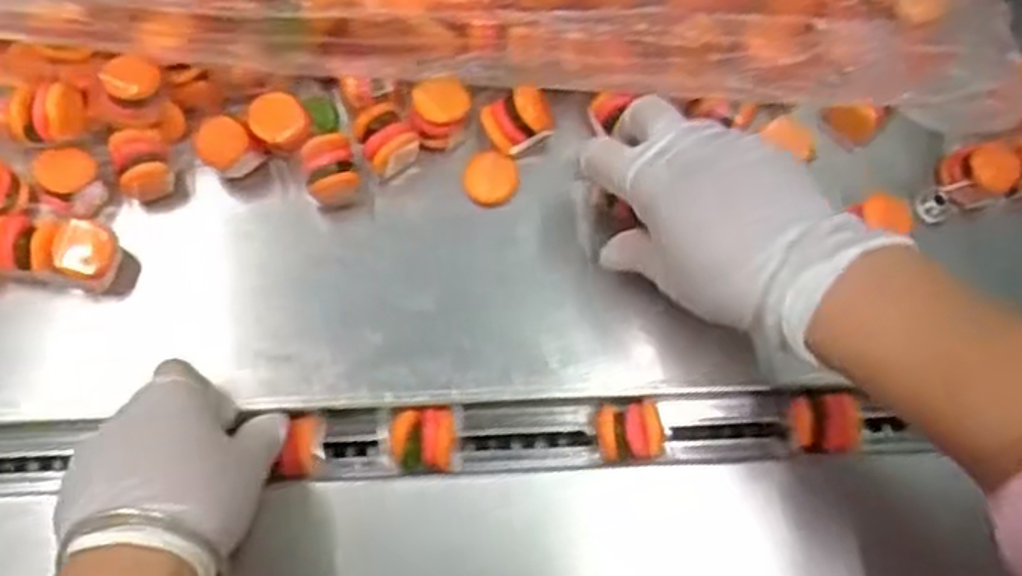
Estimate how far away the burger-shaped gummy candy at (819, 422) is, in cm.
51.7
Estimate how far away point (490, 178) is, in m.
0.543
